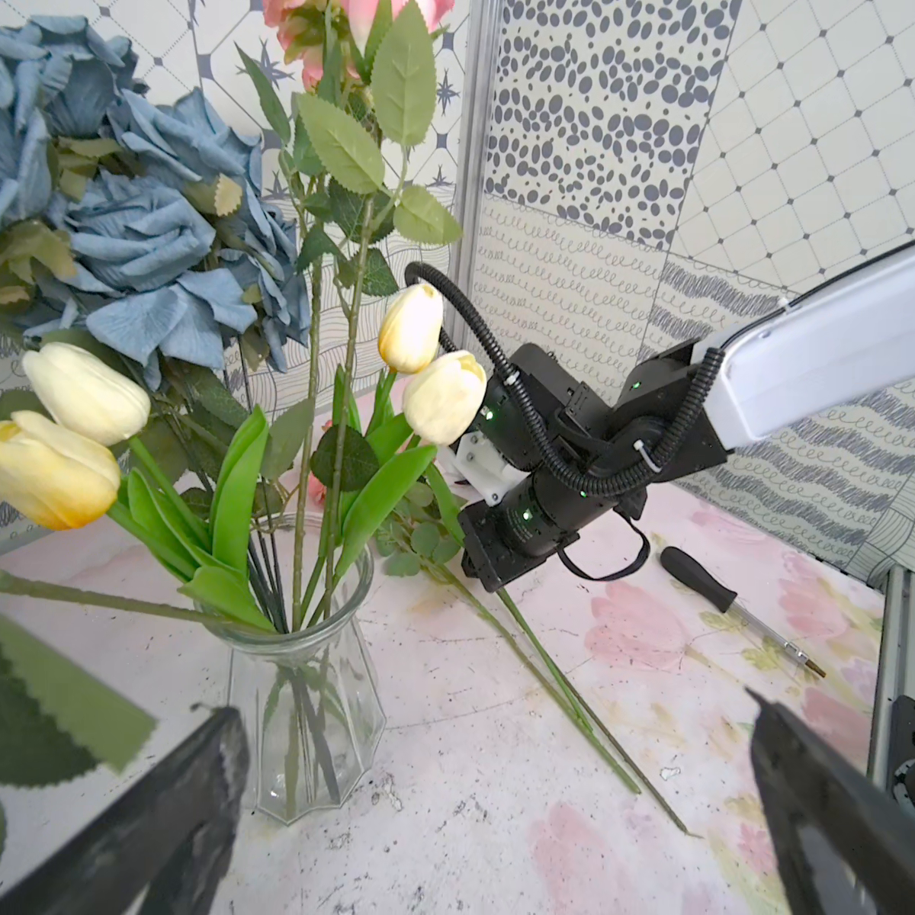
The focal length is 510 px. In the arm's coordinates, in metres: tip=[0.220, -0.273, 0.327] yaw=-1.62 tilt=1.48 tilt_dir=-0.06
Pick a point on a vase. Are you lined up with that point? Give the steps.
Vase: at (299, 688)
Spot straight below the gripper: below the picture
Gap right in the picture ≈ -0.095 m
Gap up in the picture ≈ 0.124 m
Picture right, in the arm's axes = (cos(yaw), sin(yaw)) = (cos(-1.62), sin(-1.62)) = (-0.049, -0.999)
Picture up, in the arm's axes = (-sin(yaw), cos(yaw)) = (0.999, -0.049)
Move = gap right * picture right + gap up * picture up = -0.095 * (-0.049, -0.999) + 0.124 * (0.999, -0.049) = (0.129, 0.089) m
New position = tip + move = (0.220, -0.273) + (0.129, 0.089) = (0.349, -0.184) m
Length of the move = sqrt(0.129^2 + 0.089^2) = 0.157 m
Lined up (within 0.02 m)? 0.157 >= 0.02, so no
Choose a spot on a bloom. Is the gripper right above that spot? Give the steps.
Bloom: at (45, 468)
Spot straight below the gripper: below the picture
Gap right in the picture ≈ -0.155 m
Gap up in the picture ≈ 0.091 m
Picture right, in the arm's axes = (cos(yaw), sin(yaw)) = (cos(-1.62), sin(-1.62)) = (-0.049, -0.999)
Picture up, in the arm's axes = (-sin(yaw), cos(yaw)) = (0.999, -0.049)
Move = gap right * picture right + gap up * picture up = -0.155 * (-0.049, -0.999) + 0.091 * (0.999, -0.049) = (0.099, 0.150) m
New position = tip + move = (0.220, -0.273) + (0.099, 0.150) = (0.319, -0.123) m
Length of the move = sqrt(0.099^2 + 0.150^2) = 0.180 m
Lined up (within 0.02 m)? 0.180 >= 0.02, so no
